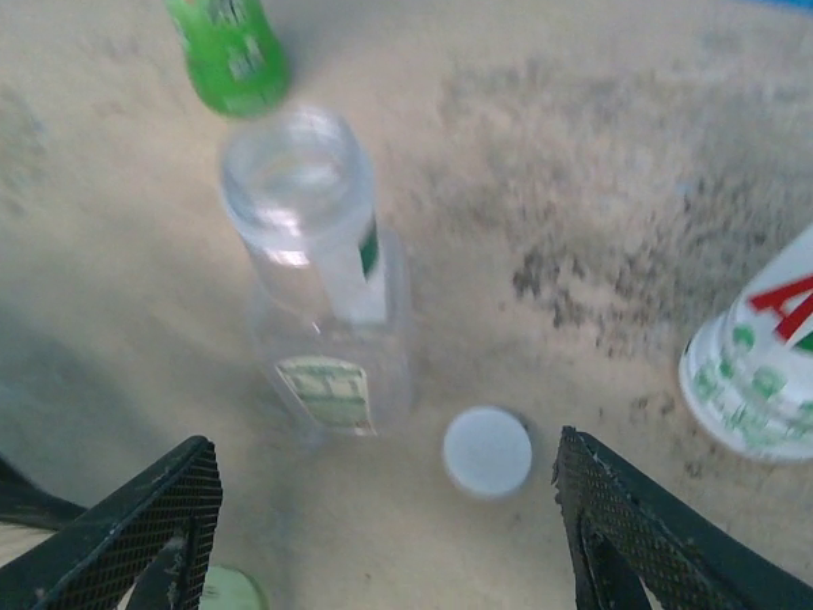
Hauling the white labelled bottle at (758, 366) over to the white cap at (487, 453), which side of the white labelled bottle at (758, 366) is the trailing side, left or right? Answer in JSON. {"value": "right"}
For someone facing the lens head-on, which arm, left or right, could reach the green bottle at (216, 25) without crossing their body? Answer in JSON. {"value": "right"}
Which direction, left or right, do you sweep the green bottle at (216, 25) to get it farther from the gripper, as the camera sees it? Answer in JSON. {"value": "left"}
If the white cap at (487, 453) started tipping sideways toward the white labelled bottle at (758, 366), which side of the white cap at (487, 453), left or right as the camera sees it, would need a brace? Answer in JSON. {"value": "right"}
If you convert top-origin pixel y to y-up coordinates using y' = height - y, which has the larger y', the green bottle at (216, 25) or the white cap at (487, 453)? Answer in JSON. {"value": "the green bottle"}
